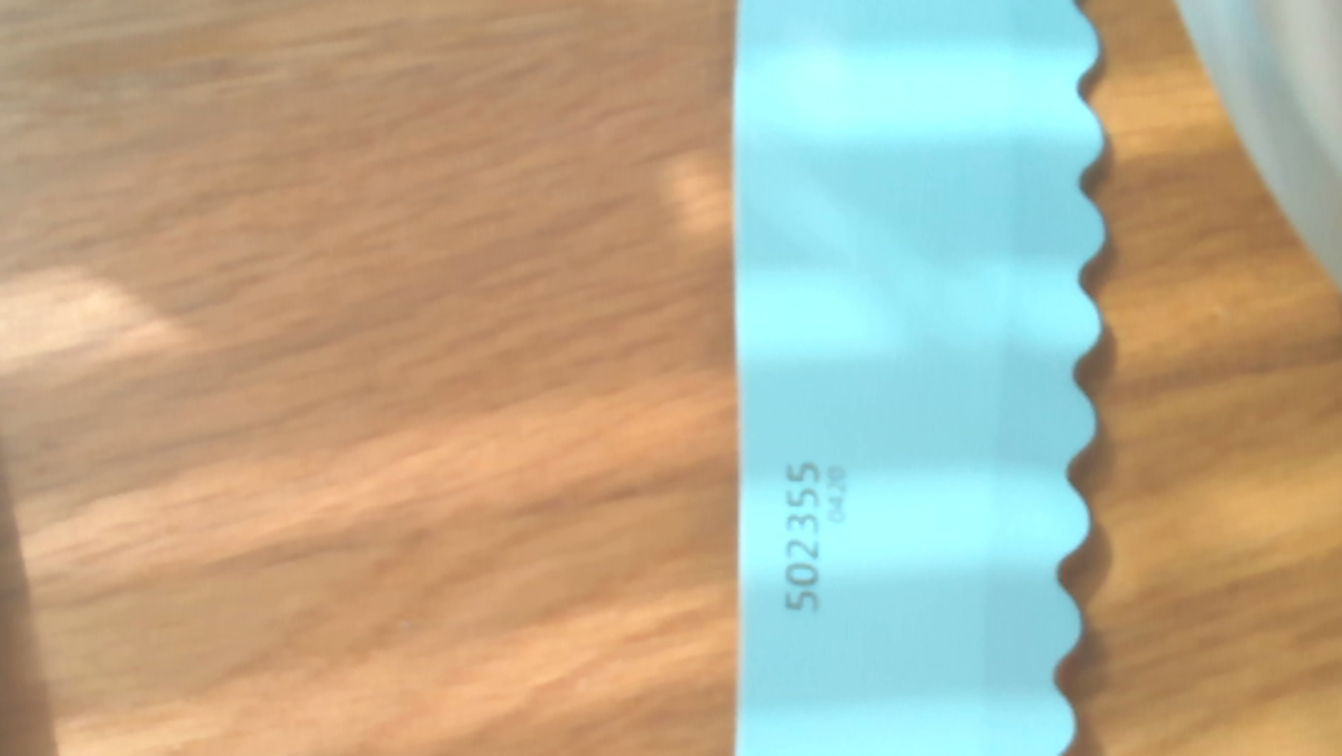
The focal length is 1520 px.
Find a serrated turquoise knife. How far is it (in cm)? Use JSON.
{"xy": [915, 129], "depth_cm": 15.8}
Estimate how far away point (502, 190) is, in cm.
15.9
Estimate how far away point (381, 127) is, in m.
0.160
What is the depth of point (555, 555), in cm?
15.5
